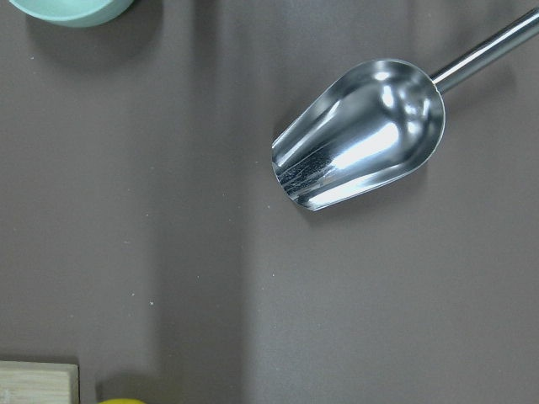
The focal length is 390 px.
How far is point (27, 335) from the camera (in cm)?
37.5
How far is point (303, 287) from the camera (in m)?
0.354
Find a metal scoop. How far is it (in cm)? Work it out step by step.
Position in the image: (373, 128)
Opposite edges: (393, 60), (433, 152)
Size in the image = √((433 - 393)² + (152 - 60)²) = 100 px
True size ≈ 8.0 cm
Distance from the camera = focal length × true size / size in the image = 390 × 8.0 / 100 = 31.2 cm
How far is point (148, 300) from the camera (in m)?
0.365
